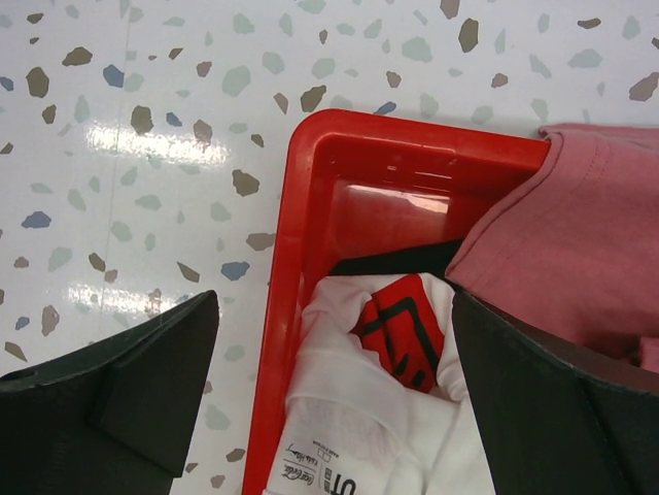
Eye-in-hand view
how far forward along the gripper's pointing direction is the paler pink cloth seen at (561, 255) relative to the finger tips 5.8 cm
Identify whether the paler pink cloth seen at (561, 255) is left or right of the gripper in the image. right
